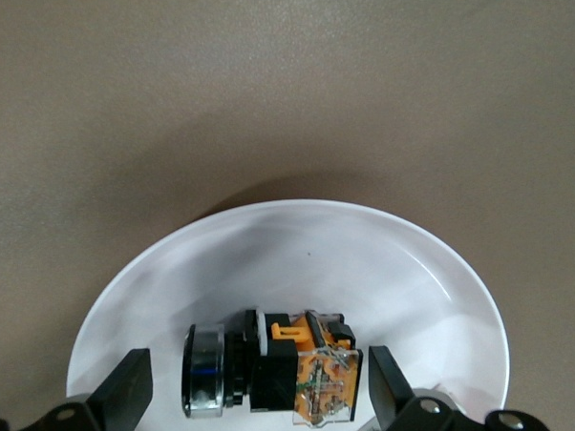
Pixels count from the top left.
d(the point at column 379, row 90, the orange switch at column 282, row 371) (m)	0.11
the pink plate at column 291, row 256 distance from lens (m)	0.15
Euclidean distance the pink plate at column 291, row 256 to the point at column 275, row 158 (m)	0.04
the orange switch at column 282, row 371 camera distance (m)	0.14
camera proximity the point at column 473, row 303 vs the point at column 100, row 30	point at column 100, row 30
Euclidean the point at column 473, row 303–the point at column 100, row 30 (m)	0.18
